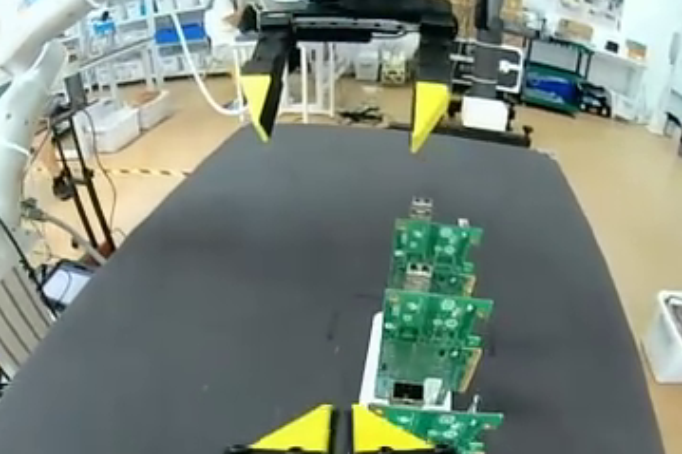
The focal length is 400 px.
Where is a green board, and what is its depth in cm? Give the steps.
Pixel: (434, 247)
Edges: (392, 251), (469, 260)
Size in pixels = sqrt((469 - 392)^2 + (260 - 251)^2) = 78 px
Real size: about 6.1 cm
Distance = focal length * real size / size in pixels = 400 * 6.1 / 78 = 31.3 cm
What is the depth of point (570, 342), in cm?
38.5
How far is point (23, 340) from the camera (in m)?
0.62
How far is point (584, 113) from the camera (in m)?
3.51
